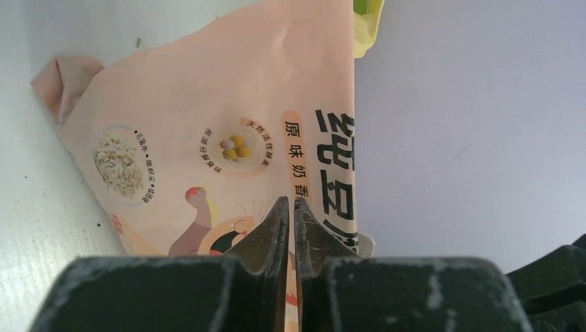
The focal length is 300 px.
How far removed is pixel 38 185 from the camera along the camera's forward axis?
7.60 inches

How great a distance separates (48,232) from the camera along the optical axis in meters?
0.201

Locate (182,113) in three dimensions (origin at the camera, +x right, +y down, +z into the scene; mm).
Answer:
(-66, -31, 174)

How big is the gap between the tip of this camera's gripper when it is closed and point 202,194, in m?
0.070

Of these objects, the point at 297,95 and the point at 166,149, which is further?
the point at 166,149

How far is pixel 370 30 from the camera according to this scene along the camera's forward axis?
0.547 m

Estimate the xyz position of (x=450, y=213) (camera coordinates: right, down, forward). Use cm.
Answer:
(38.6, 11.4, 73.3)

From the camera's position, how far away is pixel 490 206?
0.689m

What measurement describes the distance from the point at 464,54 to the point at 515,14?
104 mm

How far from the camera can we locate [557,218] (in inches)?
25.27

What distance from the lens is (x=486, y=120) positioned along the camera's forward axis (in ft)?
2.105

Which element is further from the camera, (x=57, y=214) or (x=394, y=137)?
(x=394, y=137)

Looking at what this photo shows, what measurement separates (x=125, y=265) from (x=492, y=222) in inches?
32.80

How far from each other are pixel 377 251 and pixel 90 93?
807mm

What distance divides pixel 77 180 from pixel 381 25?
0.668 metres

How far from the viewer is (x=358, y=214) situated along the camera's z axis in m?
0.841

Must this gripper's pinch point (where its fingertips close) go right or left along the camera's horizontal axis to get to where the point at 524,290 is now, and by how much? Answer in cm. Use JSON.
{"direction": "right", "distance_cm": 11.6}

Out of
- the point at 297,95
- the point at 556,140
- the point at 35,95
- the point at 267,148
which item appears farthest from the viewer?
the point at 556,140

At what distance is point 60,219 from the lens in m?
0.207

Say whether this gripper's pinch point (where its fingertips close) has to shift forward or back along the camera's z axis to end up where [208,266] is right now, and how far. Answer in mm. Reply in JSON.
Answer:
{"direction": "back", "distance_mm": 116}

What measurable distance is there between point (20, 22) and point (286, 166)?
0.595ft

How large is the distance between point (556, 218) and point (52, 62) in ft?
2.875

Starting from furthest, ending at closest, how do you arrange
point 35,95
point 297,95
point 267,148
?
point 35,95 > point 267,148 > point 297,95

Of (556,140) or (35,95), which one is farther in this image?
(556,140)

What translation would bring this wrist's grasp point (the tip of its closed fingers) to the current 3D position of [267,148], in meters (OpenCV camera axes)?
(-0.014, -0.028, 0.017)

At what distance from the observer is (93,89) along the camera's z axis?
0.646ft

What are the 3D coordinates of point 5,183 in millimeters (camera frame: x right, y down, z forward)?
(-175, 10, 178)
